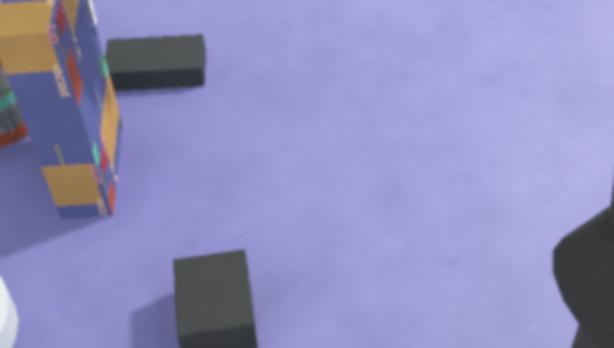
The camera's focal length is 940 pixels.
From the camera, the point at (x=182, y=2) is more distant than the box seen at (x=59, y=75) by 25.8 cm.
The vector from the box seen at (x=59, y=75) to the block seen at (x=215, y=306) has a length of 17.1 cm.
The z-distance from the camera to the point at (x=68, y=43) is 57.4 cm.
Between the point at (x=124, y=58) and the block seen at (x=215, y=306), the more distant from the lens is the point at (x=124, y=58).
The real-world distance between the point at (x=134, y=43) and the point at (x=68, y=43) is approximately 19.3 cm.
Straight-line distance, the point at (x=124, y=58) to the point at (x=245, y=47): 10.3 cm.
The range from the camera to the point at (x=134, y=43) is 76.5 cm.
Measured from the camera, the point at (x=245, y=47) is 79.0 cm away.
